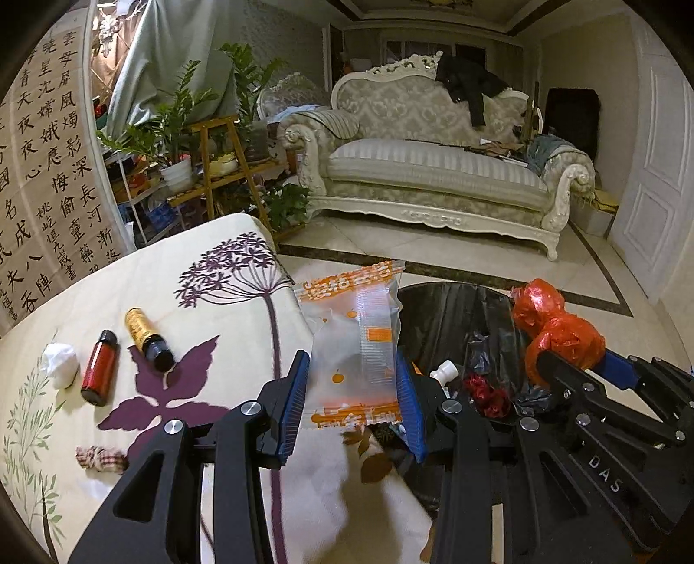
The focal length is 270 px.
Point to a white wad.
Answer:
(60, 364)

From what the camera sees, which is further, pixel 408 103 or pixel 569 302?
pixel 408 103

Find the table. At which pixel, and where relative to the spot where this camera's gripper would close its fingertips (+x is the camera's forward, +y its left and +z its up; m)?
(225, 277), offset (0.104, 0.118, 0.048)

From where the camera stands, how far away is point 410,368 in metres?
0.098

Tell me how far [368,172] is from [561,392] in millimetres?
1405

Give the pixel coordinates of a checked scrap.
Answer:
(102, 460)

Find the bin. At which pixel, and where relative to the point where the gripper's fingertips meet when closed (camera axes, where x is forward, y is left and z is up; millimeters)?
(438, 312), offset (202, -114, 8)

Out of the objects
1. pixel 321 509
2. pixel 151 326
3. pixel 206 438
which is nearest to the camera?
pixel 206 438

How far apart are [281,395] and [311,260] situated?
4.203 ft

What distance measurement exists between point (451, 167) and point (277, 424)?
4.634 ft

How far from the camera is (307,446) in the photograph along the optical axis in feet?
0.402

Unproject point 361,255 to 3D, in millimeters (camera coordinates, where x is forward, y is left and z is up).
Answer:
(1356, -55, 183)

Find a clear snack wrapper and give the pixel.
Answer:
(355, 342)

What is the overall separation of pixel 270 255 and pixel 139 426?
0.657ft

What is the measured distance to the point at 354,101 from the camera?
163.3cm

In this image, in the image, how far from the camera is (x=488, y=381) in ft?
0.877

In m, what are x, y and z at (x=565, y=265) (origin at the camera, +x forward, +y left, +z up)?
(1.265, -1.351, 0.165)

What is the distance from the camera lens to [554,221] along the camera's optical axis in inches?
45.30

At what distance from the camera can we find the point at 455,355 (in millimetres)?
322

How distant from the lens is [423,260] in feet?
4.317

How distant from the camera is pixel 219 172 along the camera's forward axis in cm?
98.2

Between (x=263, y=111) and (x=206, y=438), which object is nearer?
(x=206, y=438)
